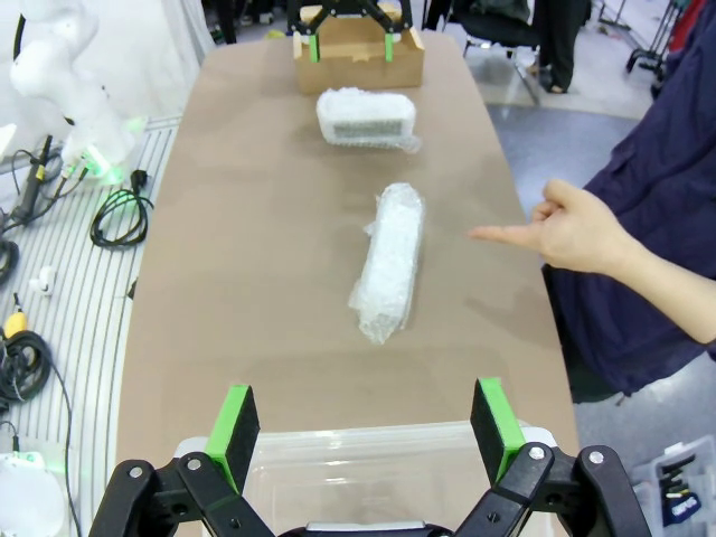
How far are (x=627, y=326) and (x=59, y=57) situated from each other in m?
1.09

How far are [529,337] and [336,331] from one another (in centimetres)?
25.6

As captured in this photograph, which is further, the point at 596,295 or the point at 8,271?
the point at 8,271

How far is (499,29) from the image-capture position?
1787mm

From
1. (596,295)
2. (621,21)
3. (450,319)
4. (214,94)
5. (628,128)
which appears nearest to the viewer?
(450,319)

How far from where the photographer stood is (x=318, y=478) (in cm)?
43.8

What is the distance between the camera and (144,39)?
4.687 ft

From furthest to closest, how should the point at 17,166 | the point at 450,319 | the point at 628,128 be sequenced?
the point at 628,128 > the point at 17,166 > the point at 450,319

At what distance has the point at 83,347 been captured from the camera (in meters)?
0.64

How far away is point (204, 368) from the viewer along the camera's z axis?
49.4cm

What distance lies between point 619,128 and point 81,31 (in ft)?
8.70

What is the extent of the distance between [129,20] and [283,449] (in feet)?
5.97

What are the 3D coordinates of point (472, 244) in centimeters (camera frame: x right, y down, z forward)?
(16.5, -4.8, 57.3)

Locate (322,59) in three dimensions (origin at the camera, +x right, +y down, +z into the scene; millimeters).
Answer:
(-66, -398, 673)

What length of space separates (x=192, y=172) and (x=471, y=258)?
48.2 centimetres

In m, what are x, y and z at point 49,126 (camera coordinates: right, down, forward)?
(-1.538, -0.749, 1.514)

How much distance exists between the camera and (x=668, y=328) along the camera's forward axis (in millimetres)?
448

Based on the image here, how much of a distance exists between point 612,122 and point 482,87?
0.86 metres

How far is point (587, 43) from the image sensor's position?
2.57m

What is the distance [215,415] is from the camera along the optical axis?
1.528ft

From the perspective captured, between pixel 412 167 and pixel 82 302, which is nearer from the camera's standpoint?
pixel 412 167

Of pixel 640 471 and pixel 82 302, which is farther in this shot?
pixel 640 471

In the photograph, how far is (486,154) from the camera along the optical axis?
25.89 inches
